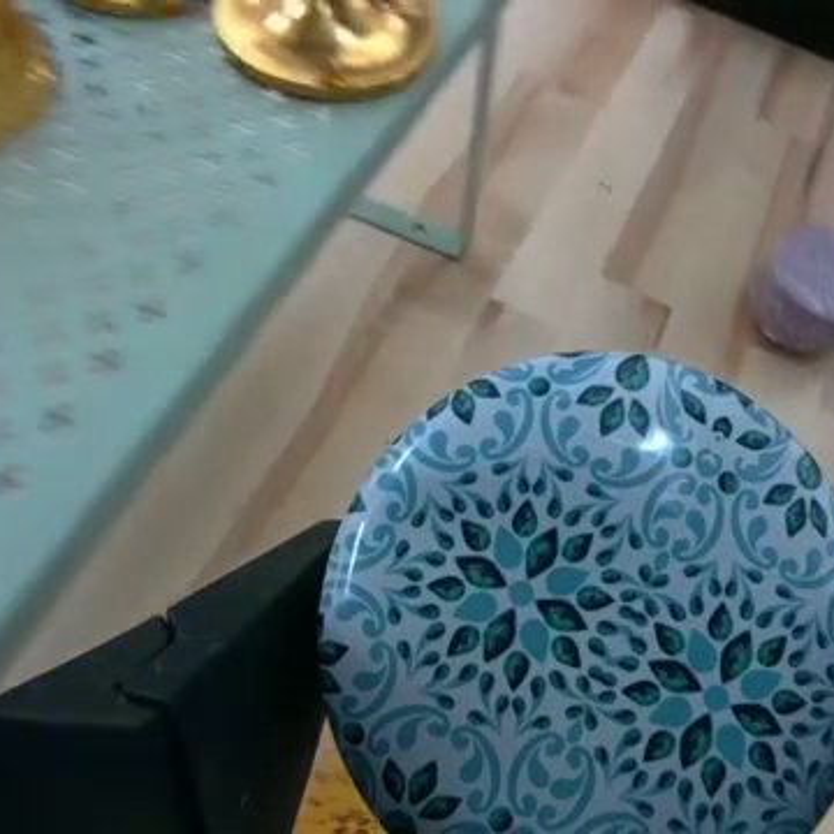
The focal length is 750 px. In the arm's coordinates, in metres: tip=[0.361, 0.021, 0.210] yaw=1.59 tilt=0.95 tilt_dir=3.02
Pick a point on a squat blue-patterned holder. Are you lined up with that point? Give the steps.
Squat blue-patterned holder: at (605, 589)
Where the gripper would land if it went straight down: (576, 554)
Offset right in the picture ≈ -0.005 m, ignoring height (the point only appears right of the landing spot because of the viewpoint)
Offset up in the picture ≈ -0.016 m
Picture right, in the arm's axes = (cos(yaw), sin(yaw)) = (cos(1.59), sin(1.59)) = (-0.019, 1.000)
Picture up, in the arm's axes = (-sin(yaw), cos(yaw)) = (-1.000, -0.019)
Move = offset right × picture right + offset up × picture up = -0.005 × (-0.019, 1.000) + (-0.016) × (-1.000, -0.019) = (0.016, -0.005) m
Target = tip + move = (0.361, 0.021) + (0.016, -0.005) = (0.377, 0.016) m
Length of the move = √(0.016² + (-0.005)²) = 0.017 m
Lined up (within 0.02 m)? 0.017 < 0.02, so yes
